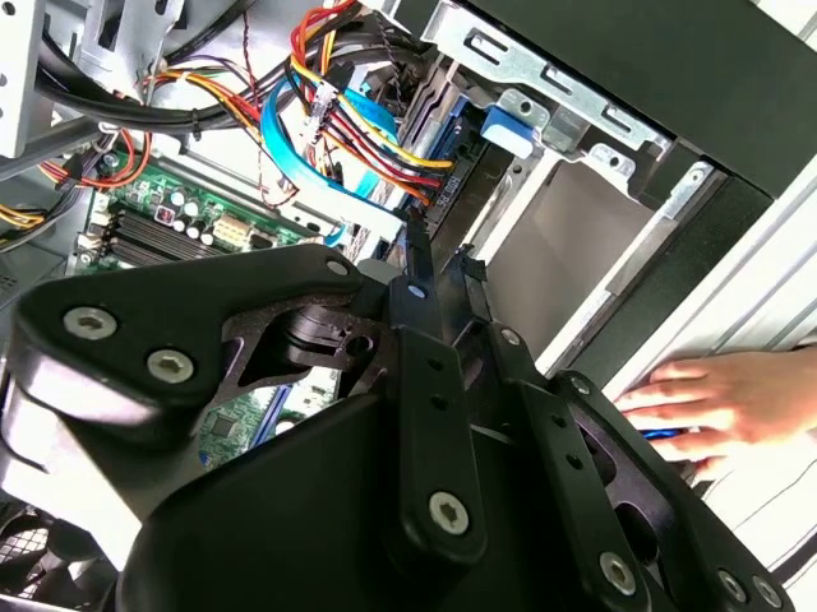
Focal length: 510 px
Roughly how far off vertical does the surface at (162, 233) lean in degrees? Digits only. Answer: 89
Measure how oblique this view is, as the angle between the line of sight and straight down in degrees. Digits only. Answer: 31
